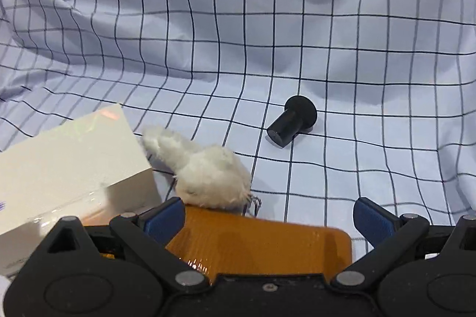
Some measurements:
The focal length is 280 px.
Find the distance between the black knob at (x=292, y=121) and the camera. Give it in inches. ~11.1 in
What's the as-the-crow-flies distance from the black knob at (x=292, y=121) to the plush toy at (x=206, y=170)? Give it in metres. ~0.120 m
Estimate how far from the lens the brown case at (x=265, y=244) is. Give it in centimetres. ~18.4 cm
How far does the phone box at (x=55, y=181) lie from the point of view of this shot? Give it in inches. ~6.1 in
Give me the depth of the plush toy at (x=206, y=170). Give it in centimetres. ~19.0 cm
